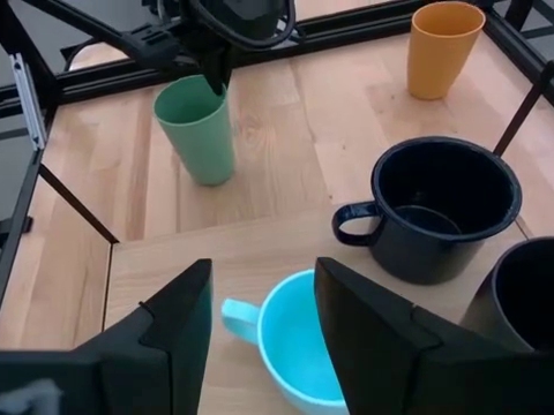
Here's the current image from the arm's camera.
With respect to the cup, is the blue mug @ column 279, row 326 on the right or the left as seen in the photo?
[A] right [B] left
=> A
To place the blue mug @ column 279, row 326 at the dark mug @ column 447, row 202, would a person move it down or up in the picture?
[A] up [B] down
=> A
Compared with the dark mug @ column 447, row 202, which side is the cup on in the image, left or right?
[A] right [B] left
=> B
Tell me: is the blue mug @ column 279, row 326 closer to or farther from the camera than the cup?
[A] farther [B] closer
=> B
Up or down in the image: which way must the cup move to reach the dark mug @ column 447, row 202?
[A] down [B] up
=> A
